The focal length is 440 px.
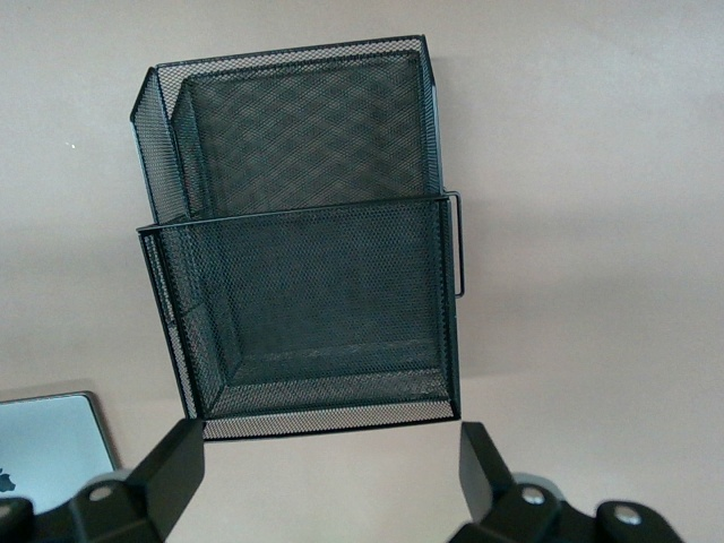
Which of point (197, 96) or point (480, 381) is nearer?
point (197, 96)

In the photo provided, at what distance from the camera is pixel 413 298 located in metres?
0.512

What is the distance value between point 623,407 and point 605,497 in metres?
0.141

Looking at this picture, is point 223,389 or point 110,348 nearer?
point 223,389

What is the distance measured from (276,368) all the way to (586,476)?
44.2cm

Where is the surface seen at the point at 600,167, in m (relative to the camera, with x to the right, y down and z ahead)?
(0.257, -0.115, 0.475)

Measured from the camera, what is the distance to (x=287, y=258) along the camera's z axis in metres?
0.502

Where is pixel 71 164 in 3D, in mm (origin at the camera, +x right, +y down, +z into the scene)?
(-324, -121, 480)

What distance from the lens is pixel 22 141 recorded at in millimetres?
474

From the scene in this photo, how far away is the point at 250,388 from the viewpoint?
1.518ft

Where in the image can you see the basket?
(300, 216)

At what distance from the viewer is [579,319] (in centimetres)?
52.4

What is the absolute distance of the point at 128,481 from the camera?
113 millimetres

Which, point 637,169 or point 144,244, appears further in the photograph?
point 637,169

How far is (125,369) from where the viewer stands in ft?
1.802

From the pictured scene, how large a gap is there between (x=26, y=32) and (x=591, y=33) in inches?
22.61

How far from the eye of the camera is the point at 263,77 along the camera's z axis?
1.481ft

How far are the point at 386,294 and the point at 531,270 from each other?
0.171 meters
